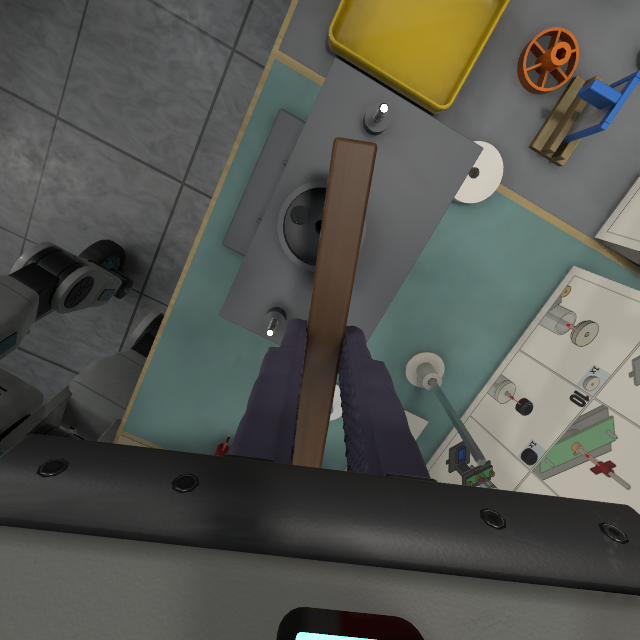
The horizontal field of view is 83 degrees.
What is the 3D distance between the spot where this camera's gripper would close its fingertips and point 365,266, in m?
0.08

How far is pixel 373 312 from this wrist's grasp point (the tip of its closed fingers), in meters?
0.08

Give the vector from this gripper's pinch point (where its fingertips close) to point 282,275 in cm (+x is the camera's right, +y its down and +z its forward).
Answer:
(-2.9, -4.5, 5.9)

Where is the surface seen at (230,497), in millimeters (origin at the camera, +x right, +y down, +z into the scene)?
(-16, 32, 65)

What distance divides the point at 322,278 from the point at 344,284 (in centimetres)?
1.1

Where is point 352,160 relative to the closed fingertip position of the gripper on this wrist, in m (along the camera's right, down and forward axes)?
(0.013, -0.084, -0.045)

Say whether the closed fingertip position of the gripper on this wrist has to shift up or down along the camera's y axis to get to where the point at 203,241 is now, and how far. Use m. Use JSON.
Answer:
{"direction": "up", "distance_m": 0.100}

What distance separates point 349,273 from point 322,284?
1.4 centimetres

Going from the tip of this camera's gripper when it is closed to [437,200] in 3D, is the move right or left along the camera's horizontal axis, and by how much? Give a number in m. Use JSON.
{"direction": "right", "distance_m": 0.080}

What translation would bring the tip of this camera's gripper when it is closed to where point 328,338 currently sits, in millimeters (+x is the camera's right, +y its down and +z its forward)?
(3, -3, -18)

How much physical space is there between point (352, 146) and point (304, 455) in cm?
16.7

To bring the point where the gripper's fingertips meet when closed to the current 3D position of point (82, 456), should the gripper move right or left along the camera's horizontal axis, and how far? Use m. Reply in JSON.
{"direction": "left", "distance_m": 0.047}

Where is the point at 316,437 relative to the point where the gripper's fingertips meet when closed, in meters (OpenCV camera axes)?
(-0.004, 0.055, 0.001)

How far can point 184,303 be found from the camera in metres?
0.42

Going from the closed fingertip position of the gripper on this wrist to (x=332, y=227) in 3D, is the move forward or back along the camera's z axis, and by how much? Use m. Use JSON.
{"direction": "back", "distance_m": 0.036}

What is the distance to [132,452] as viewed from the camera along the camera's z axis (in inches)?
2.86

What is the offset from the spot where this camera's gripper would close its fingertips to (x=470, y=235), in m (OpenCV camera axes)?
(0.164, -0.106, 0.191)

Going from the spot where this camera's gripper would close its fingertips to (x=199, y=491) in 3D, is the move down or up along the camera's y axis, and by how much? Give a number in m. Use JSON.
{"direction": "down", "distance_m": 0.019}

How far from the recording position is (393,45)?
343 mm

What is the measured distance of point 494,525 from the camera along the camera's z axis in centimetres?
6.8
